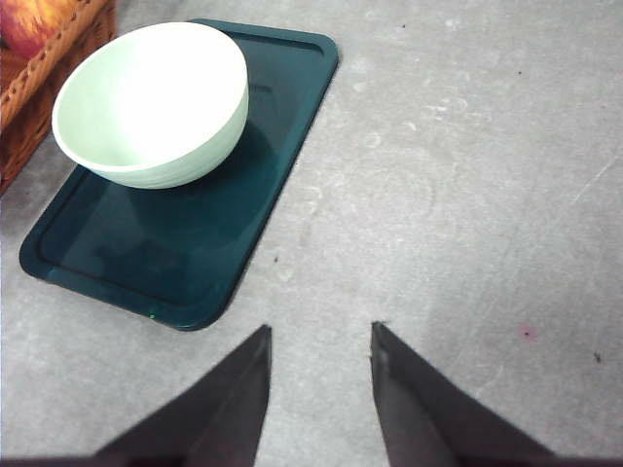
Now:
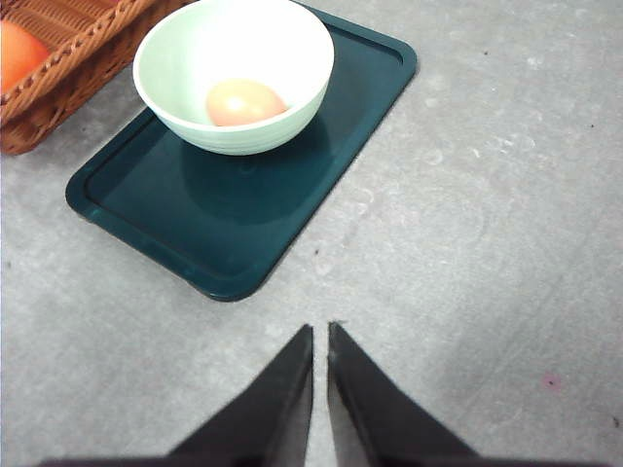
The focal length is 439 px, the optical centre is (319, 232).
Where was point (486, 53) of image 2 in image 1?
[403, 26]
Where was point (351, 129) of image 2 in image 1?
[287, 132]
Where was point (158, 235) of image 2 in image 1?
[117, 281]
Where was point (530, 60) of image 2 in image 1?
[447, 23]
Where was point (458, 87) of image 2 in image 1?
[383, 65]
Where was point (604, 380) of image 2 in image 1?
[579, 319]
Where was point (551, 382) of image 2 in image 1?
[526, 333]
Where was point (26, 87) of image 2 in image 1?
out of view
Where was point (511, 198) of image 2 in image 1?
[454, 162]
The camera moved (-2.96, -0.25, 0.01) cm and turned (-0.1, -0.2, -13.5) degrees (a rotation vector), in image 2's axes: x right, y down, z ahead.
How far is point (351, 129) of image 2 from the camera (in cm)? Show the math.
In image 1: (287, 132)
Lens distortion: small
Without the rotation = (287, 132) rotated by (0.1, 0.2, 13.5) degrees = (313, 127)
Shift in x = 313 - 351 = -38 px
Pixels from centre = 313 - 319 = -6 px
Depth = (focal length · move right - pixels from centre · move ahead) / shift = (439 · (-2.96) - (-6) · 0.01) / (-38) = (-1299.44 - (-0.06)) / (-38) = -1299.38 / (-38) = 34.2 cm
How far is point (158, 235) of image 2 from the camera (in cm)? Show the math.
In image 1: (117, 281)
Lens distortion: small
Without the rotation = (117, 281) rotated by (0.1, 0.2, 13.5) degrees = (113, 232)
Shift in x = 113 - 158 = -45 px
Pixels from centre = 113 - 319 = -206 px
Depth = (focal length · move right - pixels from centre · move ahead) / shift = (439 · (-2.96) - (-206) · 0.01) / (-45) = (-1299.44 - (-2.06)) / (-45) = -1297.38 / (-45) = 28.8 cm
